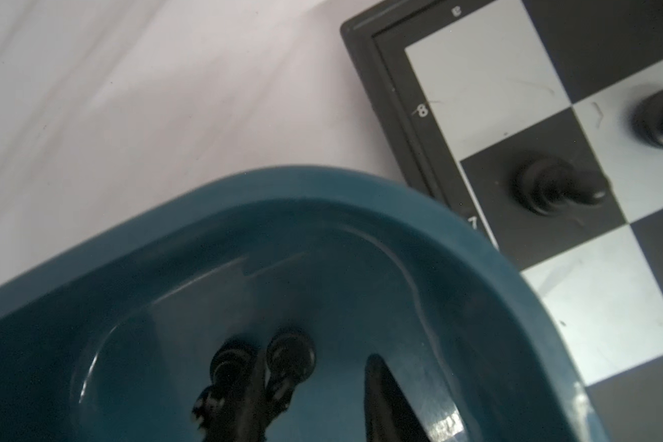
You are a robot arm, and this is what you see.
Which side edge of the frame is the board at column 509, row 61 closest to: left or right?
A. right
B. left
A.
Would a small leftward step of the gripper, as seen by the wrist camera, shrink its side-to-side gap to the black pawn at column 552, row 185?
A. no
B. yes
A.
